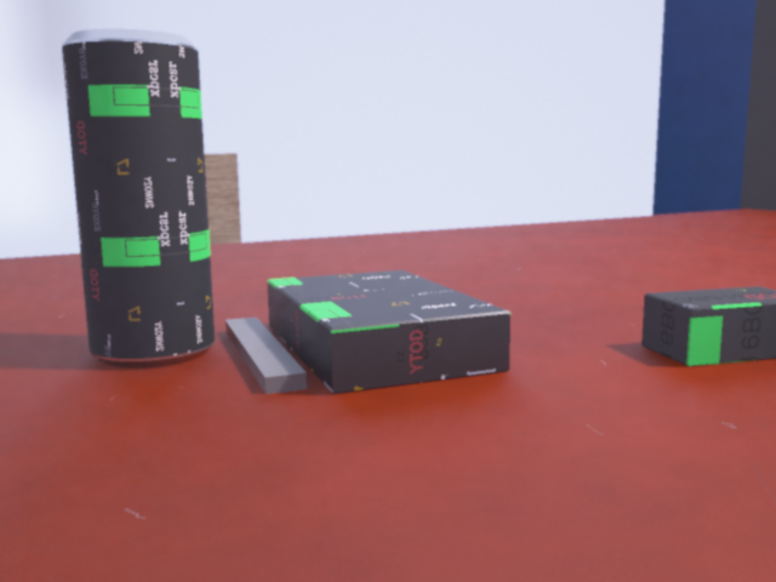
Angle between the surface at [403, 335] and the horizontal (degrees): 90°
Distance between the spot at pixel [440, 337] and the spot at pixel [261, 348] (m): 0.079 m
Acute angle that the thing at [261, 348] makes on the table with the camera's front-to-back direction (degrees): 20°
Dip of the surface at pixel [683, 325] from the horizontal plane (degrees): 90°
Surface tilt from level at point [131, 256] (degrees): 90°
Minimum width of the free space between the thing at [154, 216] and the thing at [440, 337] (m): 0.030 m
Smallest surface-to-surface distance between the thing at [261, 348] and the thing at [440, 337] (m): 0.006 m
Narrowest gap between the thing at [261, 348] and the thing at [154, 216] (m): 0.009 m
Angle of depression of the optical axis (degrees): 11°
